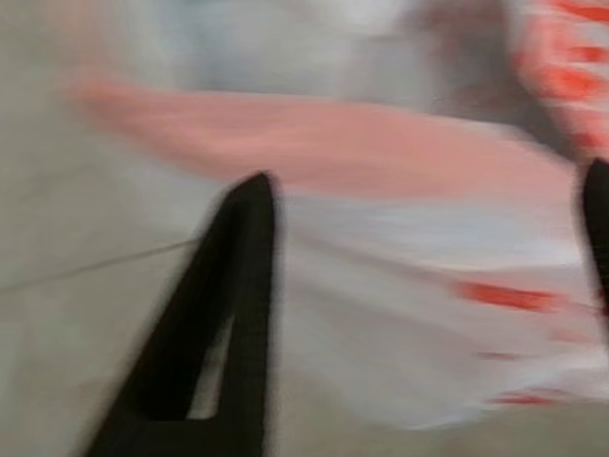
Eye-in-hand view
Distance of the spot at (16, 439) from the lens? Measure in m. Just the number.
0.534
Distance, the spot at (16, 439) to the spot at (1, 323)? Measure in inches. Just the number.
3.3
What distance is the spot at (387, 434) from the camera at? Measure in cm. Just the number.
56.1
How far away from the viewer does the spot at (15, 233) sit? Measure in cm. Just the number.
51.2
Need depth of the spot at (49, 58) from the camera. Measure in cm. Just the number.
49.9
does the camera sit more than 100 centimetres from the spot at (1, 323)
Nope.
